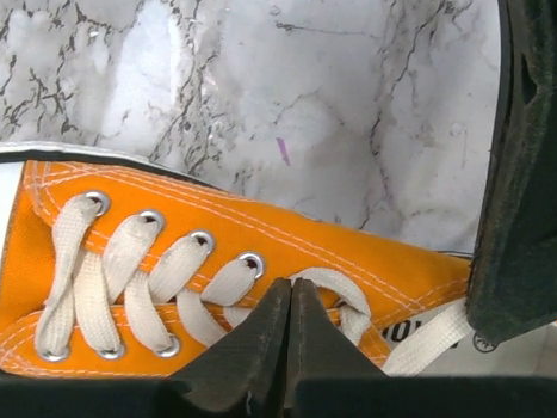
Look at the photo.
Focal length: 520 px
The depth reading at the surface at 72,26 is twenty centimetres.
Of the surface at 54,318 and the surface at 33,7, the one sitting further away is the surface at 33,7.
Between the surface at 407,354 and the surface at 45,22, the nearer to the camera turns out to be the surface at 407,354.
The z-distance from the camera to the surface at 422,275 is sixteen centimetres.
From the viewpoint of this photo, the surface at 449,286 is sixteen centimetres away.
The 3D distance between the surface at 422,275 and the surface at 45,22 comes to seventeen centimetres.
